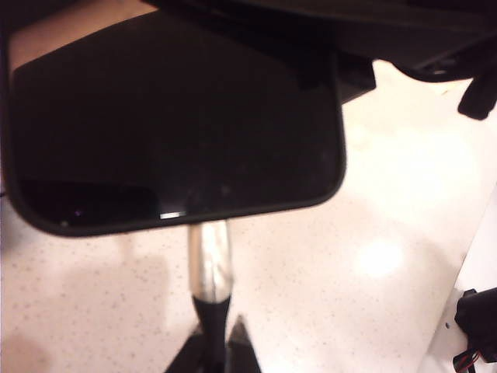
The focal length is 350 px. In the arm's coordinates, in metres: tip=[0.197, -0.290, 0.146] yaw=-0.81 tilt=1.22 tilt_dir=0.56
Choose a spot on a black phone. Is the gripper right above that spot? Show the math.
Black phone: at (179, 116)
Spot straight below the gripper: (146, 371)
Gap right in the image ≈ -0.030 m (as if seen from straight overhead; perspective puts the point's pixel right of the landing spot)
Gap up in the image ≈ 0.030 m
Image right, in the arm's axes = (cos(yaw), sin(yaw)) = (cos(-0.81), sin(-0.81)) = (0.689, -0.724)
Image up, in the arm's axes = (-sin(yaw), cos(yaw)) = (0.724, 0.689)
Move = gap right * image right + gap up * image up = -0.030 * (0.689, -0.724) + 0.030 * (0.724, 0.689) = (0.001, 0.042) m
Target = tip + move = (0.197, -0.290) + (0.001, 0.042) = (0.198, -0.248) m
Distance to move = sqrt(0.001^2 + 0.042^2) = 0.042 m
Lined up (within 0.02 m)? 0.042 >= 0.02, so no
